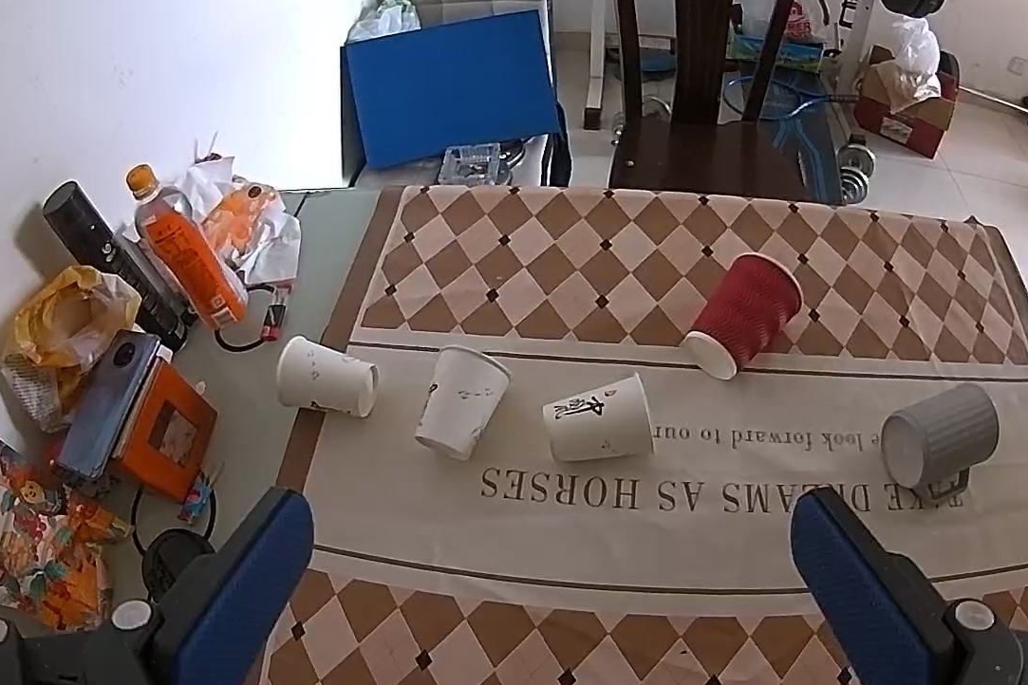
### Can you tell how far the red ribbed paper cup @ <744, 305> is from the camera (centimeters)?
Its depth is about 54.7 centimeters.

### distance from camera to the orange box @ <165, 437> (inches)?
Around 19.2 inches.

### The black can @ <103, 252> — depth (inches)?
Looks like 19.3 inches.

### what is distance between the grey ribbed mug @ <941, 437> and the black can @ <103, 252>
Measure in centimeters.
Just about 85.8 centimeters.

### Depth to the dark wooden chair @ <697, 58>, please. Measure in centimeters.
Depth: 124.8 centimeters.

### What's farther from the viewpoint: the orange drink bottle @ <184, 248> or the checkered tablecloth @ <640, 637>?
The orange drink bottle is deeper.

